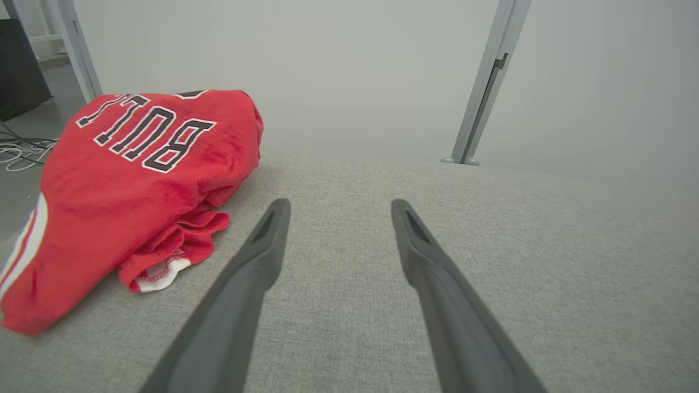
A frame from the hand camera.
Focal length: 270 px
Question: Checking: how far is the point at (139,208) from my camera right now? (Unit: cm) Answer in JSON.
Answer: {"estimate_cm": 20.8}

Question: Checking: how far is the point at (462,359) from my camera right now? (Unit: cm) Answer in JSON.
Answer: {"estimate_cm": 5.4}

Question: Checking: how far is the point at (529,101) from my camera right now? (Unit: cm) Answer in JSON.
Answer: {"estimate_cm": 63.3}

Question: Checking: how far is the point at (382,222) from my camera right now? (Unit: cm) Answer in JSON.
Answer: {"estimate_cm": 27.0}

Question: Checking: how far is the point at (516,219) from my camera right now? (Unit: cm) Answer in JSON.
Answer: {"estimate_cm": 28.6}

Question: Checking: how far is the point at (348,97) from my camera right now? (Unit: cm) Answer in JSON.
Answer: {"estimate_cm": 65.4}

